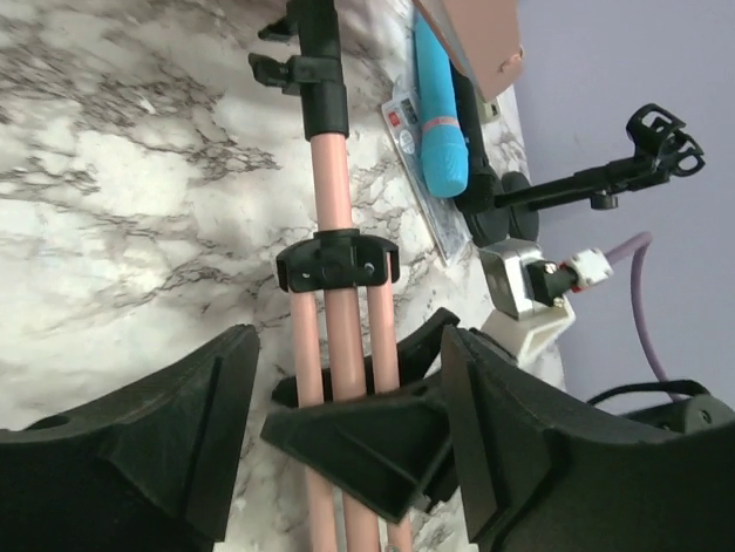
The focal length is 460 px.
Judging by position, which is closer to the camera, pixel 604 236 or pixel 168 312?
pixel 168 312

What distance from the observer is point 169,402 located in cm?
8.5

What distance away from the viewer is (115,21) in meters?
0.238

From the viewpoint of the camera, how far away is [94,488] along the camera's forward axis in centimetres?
6.3

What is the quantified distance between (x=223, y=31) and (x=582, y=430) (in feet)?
1.032

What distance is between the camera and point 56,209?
7.98 inches

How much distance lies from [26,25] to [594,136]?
734 mm

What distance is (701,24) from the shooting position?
2.075ft

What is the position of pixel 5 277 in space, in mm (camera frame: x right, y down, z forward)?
(-147, 0, 184)

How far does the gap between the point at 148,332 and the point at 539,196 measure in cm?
44.3

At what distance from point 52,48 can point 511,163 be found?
60.4 cm

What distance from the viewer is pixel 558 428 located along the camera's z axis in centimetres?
6.7

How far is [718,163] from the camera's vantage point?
62.5 centimetres

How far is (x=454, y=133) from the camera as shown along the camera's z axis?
0.436 meters

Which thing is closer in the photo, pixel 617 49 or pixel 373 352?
pixel 373 352

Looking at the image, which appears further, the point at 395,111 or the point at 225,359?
the point at 395,111

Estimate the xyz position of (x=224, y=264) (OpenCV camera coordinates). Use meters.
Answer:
(-0.083, -0.007, 0.267)

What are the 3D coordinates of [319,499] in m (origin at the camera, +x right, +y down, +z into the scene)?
(-0.025, 0.118, 0.239)

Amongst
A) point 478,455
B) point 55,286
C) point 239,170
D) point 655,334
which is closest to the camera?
point 478,455

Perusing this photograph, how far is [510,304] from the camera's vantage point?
0.252 meters

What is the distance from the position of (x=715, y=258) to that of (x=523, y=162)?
302mm

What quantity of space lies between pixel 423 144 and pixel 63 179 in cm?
31.7

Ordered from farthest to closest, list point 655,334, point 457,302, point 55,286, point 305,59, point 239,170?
point 655,334 → point 457,302 → point 239,170 → point 305,59 → point 55,286
